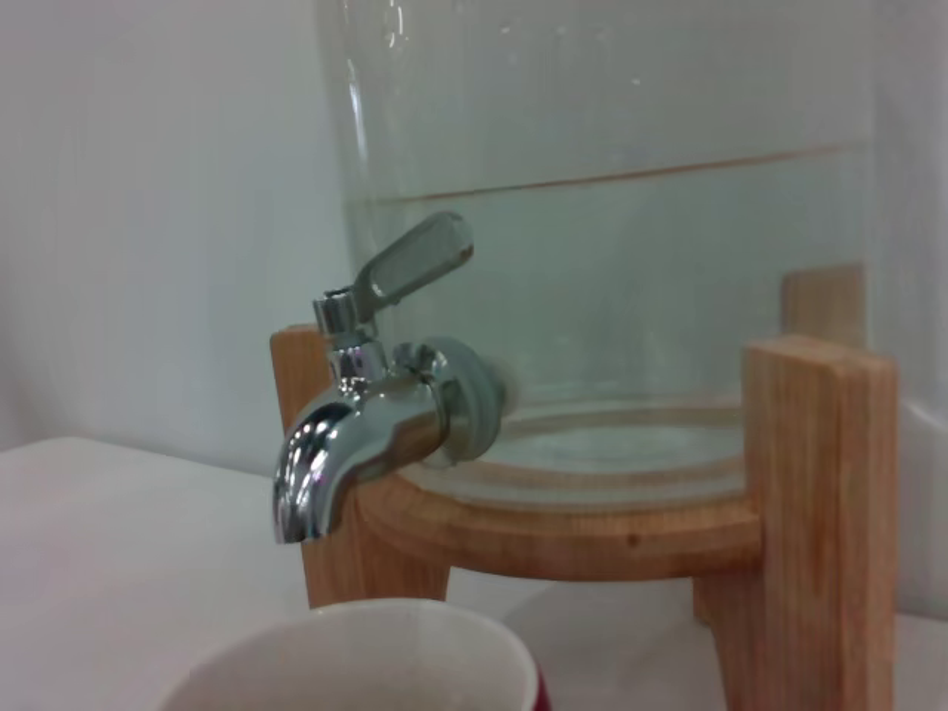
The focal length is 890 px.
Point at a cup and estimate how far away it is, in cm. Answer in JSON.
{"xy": [374, 655], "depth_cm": 19.8}
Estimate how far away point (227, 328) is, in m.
0.60
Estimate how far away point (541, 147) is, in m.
0.21
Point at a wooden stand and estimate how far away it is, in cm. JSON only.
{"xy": [788, 562], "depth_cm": 20.1}
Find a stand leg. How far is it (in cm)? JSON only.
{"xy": [802, 625], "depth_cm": 20.0}
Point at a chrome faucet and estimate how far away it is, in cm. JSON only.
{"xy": [430, 406], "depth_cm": 21.3}
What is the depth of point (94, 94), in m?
0.63
